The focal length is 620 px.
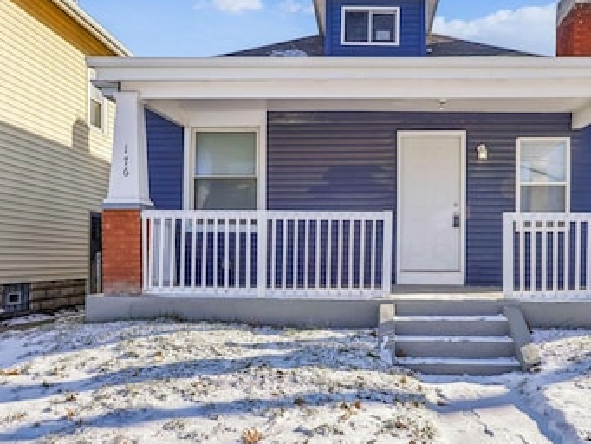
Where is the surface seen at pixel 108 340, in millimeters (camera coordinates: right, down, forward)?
(-1667, 1070, 5601)

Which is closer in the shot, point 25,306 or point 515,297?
point 515,297

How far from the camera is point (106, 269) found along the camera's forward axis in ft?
22.8

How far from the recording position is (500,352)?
5.39 m

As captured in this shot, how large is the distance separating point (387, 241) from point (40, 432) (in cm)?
369

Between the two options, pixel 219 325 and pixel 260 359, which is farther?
pixel 219 325

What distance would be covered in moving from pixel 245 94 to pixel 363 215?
1.90 m

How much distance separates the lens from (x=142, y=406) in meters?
3.84

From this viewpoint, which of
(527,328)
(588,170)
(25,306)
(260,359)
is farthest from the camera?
(25,306)

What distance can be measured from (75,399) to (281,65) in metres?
4.08

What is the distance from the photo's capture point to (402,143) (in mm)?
8411

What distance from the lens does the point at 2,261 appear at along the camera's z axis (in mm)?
9395

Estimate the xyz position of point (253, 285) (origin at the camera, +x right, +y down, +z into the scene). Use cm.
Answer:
(-55, 86, 837)

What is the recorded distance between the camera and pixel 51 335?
20.0 feet

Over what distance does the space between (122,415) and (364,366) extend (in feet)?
6.44

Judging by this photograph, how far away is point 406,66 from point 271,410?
13.8 ft

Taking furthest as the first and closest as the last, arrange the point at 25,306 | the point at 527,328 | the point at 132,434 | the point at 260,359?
the point at 25,306 > the point at 527,328 > the point at 260,359 > the point at 132,434

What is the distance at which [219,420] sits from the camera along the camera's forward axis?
11.9 feet

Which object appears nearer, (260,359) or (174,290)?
(260,359)

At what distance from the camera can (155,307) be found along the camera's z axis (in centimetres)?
670

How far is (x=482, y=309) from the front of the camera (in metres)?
6.14

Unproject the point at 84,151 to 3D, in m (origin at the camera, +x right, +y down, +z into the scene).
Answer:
(-4.01, -1.32, 12.19)

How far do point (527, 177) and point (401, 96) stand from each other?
260 centimetres
